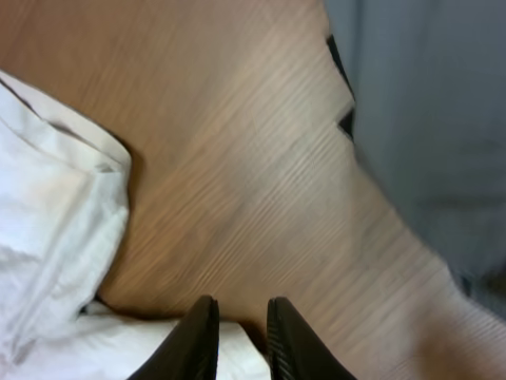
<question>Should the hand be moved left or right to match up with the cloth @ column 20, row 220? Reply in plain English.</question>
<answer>Confirmed: left.</answer>
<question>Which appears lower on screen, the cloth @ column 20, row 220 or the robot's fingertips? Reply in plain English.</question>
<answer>In the picture, the robot's fingertips appear lower than the cloth @ column 20, row 220.</answer>
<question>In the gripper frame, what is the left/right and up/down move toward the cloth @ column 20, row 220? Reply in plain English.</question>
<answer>Go 26.5 centimetres to the left and 13.0 centimetres down.</answer>
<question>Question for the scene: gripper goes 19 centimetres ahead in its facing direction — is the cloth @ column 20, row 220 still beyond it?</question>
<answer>yes</answer>
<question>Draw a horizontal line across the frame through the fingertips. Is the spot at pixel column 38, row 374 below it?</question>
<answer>Yes.</answer>
